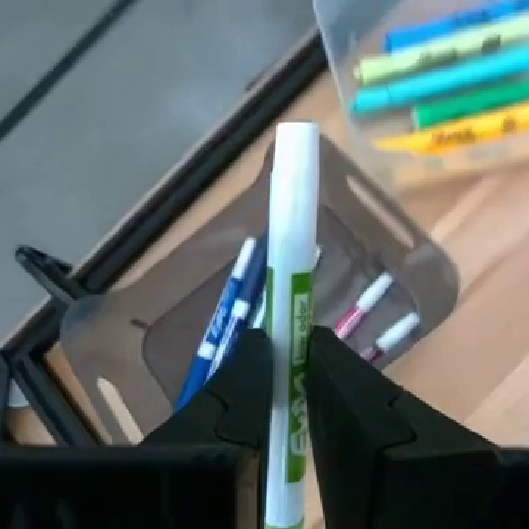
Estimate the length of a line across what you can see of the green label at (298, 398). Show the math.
Physical size ≈ 4.5 cm
Edge pixels: (297, 481), (301, 274)
Size in the image = √((301 − 297)² + (481 − 274)²) = 207 px
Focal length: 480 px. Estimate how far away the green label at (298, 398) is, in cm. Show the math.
Depth = focal length × physical size ÷ size in the image = 480 × 4.5 ÷ 207 = 10.4 cm
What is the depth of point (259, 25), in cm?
148.2
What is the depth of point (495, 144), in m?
0.308
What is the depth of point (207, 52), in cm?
150.2
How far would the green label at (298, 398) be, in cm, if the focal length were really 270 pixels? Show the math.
Depth = focal length × physical size ÷ size in the image = 270 × 4.5 ÷ 207 = 5.9 cm
